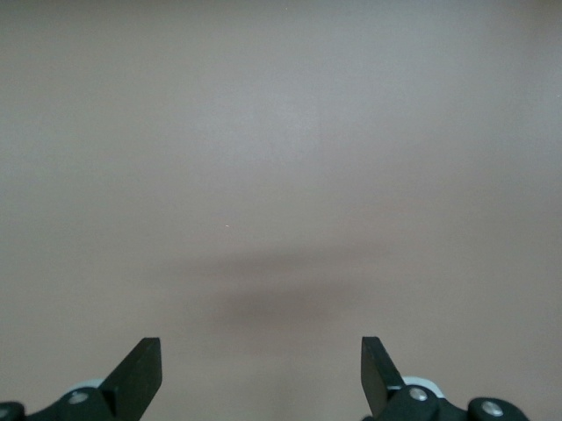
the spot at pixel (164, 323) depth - 61.2 cm
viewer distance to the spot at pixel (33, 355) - 61.6 cm
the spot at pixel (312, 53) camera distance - 56.1 cm
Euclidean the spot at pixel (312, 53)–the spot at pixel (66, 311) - 62.4 cm
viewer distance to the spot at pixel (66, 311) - 60.8 cm
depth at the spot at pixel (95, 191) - 58.4 cm
